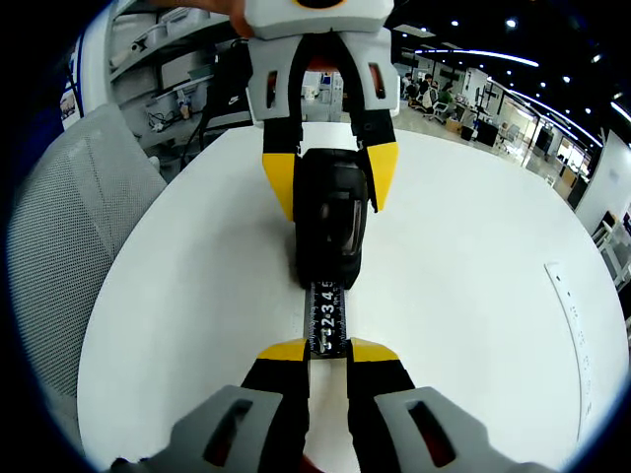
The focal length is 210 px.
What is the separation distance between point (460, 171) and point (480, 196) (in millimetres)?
80

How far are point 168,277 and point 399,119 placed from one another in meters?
4.379

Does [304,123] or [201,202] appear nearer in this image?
[201,202]

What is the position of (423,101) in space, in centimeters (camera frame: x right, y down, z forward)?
(245.7, -344.4, 387.3)

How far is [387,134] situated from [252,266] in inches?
5.73

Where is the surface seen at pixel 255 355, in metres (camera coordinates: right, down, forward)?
(-0.045, 0.076, 0.121)

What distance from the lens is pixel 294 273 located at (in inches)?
6.62

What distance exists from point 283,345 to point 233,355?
0.057 m

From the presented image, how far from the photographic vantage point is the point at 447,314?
0.142 metres

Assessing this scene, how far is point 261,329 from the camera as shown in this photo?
0.440 feet

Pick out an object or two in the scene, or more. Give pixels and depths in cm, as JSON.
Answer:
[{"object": "blade", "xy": [325, 321], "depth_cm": 12.2}]

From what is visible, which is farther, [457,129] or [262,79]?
[457,129]

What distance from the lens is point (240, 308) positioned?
0.144 metres

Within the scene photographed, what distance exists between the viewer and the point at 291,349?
0.089m

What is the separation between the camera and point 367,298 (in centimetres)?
15.4

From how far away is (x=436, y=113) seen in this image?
12.354 ft

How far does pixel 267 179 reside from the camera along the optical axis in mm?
265

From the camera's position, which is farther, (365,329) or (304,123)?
(304,123)
